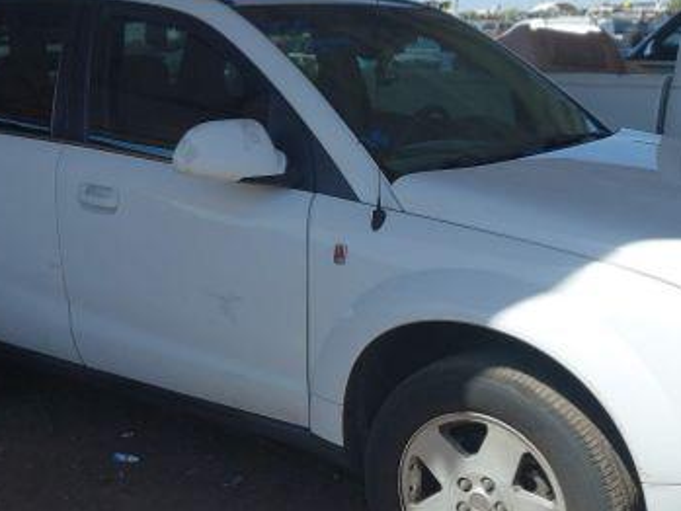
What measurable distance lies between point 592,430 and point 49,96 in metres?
2.36

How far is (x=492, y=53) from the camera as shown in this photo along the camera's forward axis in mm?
4264

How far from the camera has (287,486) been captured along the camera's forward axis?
3.94 meters

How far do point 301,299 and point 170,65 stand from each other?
1021 mm

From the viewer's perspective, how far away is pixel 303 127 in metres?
3.25

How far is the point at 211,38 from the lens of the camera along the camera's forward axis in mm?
3530

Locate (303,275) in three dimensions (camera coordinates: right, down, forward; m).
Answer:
(-0.11, 0.06, 3.17)

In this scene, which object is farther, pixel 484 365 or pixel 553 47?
pixel 553 47

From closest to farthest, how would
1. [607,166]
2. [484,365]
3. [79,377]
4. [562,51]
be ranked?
1. [484,365]
2. [607,166]
3. [79,377]
4. [562,51]

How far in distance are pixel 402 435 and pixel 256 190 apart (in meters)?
0.88

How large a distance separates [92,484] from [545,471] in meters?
1.94

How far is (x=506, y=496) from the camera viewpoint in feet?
9.27

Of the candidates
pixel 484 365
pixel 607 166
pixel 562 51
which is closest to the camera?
pixel 484 365

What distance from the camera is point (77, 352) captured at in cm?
393

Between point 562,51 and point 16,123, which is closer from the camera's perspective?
point 16,123

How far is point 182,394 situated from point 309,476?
26.1 inches

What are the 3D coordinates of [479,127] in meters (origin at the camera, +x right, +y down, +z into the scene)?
(0.47, -0.43, 3.64)

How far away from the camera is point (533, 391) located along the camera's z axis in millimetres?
2699

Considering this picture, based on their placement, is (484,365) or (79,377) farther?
(79,377)

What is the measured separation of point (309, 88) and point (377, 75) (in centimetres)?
37

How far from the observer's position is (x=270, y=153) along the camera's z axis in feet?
10.3

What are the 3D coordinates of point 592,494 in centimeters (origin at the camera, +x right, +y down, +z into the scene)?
(63, 60, 264)

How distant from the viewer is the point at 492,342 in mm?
2921
